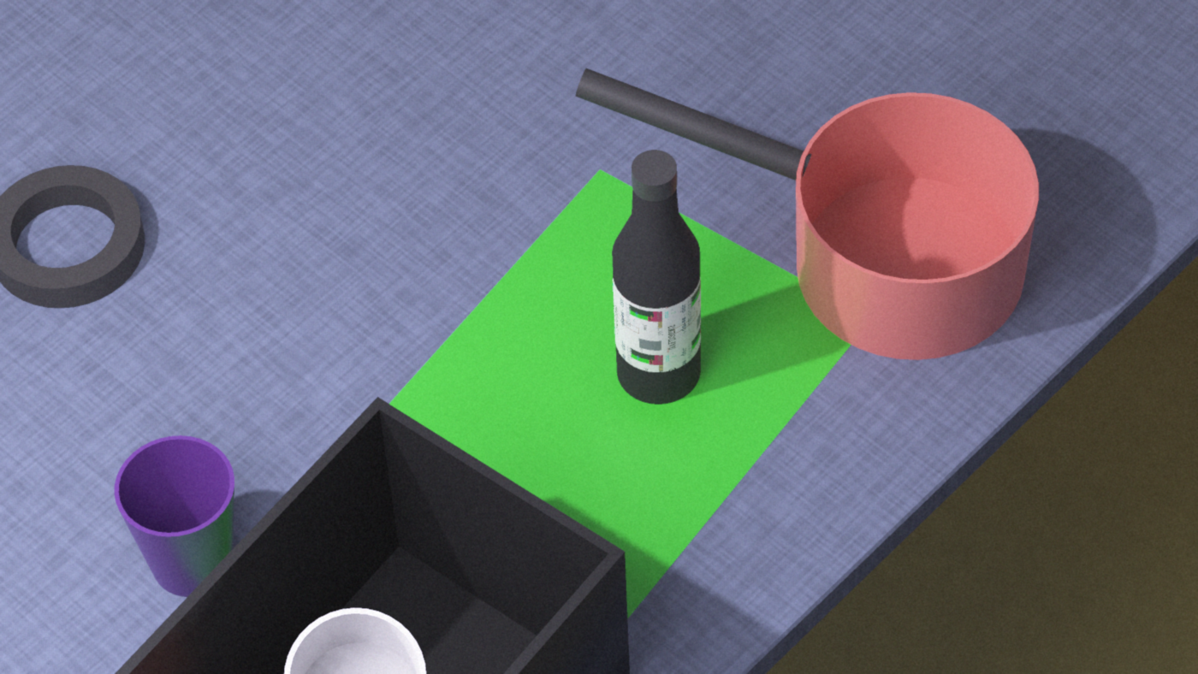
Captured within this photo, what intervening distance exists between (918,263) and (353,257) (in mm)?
411

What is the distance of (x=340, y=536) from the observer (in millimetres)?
2206

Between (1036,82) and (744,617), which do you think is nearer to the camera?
(744,617)

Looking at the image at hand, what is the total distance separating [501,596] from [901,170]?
0.468 meters

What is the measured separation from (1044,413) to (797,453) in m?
0.812

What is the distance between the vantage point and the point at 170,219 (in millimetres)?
2470

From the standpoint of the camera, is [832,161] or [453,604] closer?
[453,604]

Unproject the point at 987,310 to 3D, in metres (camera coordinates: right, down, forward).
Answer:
(0.273, -0.019, 2.353)

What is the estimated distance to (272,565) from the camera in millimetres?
2142

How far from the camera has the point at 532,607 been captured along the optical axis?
87.49 inches

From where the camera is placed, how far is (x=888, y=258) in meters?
2.425

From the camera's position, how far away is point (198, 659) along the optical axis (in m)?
2.120

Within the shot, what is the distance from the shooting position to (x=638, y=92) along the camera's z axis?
2375 mm

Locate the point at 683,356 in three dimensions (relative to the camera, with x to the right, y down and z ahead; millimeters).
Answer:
(59, 13, 2322)

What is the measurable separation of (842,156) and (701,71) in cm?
16.7

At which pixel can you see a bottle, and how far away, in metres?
(656, 288), 2.249 metres

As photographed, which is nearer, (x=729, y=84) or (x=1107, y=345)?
(x=729, y=84)

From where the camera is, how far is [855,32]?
8.389 feet
